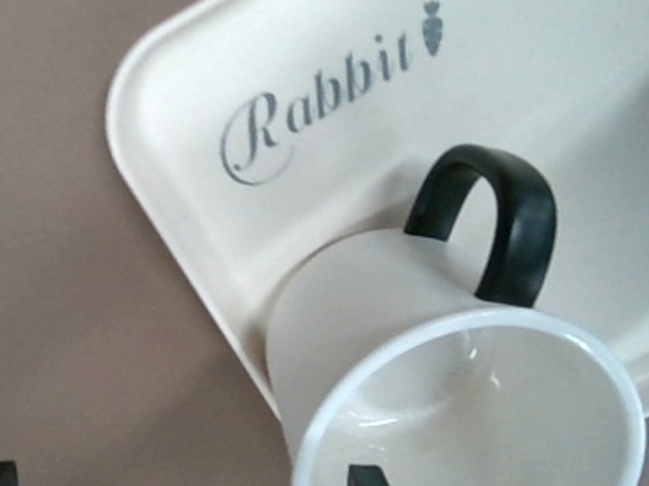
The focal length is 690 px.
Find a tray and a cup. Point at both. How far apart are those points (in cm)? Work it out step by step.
Tray: pixel (520, 0), depth ≈ 22.4 cm
Cup: pixel (499, 417), depth ≈ 24.9 cm
Gap across the image ≈ 14.3 cm
Depth gap = 24.9 - 22.4 = 2.5 cm
Total distance = sqrt(gap across the image^2 + depth gap^2) = sqrt(14.3^2 + 2.5^2) = 14.5 cm
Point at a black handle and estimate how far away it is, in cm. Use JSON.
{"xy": [523, 235], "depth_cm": 17.2}
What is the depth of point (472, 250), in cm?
25.2
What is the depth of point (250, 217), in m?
0.243
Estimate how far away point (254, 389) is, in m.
0.269
